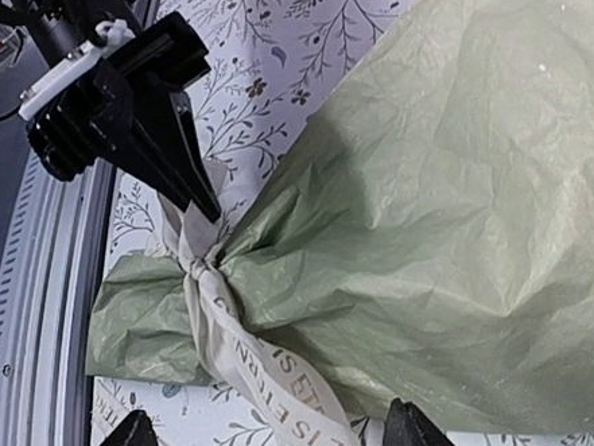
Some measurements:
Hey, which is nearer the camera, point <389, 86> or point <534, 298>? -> Point <534, 298>
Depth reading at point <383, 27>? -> Around 33.2 cm
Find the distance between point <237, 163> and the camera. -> Around 32.6 cm
